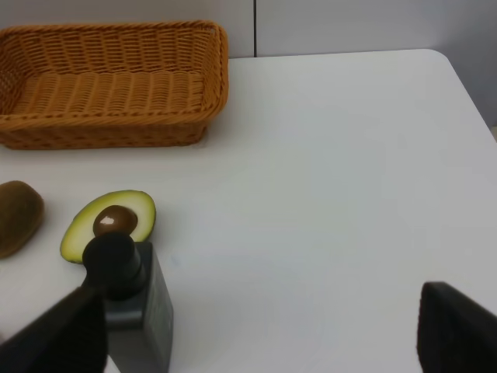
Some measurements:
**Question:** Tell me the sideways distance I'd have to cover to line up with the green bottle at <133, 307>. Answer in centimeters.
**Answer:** 7.7 cm to the left

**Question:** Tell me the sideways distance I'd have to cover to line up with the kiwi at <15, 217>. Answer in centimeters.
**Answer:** 22.6 cm to the left

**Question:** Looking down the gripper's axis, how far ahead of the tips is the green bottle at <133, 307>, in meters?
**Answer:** about 0.152 m

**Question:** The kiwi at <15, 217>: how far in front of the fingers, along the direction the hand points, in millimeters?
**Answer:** about 311 mm

